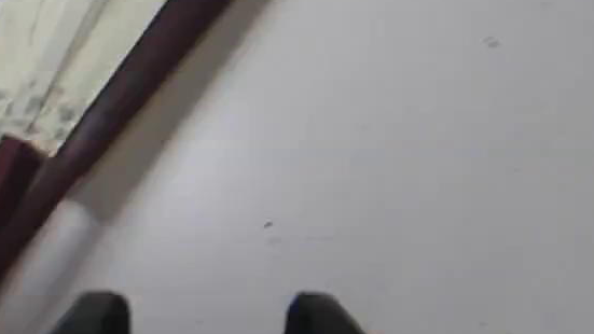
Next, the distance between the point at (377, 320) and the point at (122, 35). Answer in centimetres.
13.7 centimeters.

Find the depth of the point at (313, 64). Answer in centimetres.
34.7 centimeters.

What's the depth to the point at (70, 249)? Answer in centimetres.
33.2 centimeters.

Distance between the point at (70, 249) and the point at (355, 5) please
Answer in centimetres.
13.3 centimeters.

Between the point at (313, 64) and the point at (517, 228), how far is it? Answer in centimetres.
9.0 centimeters.

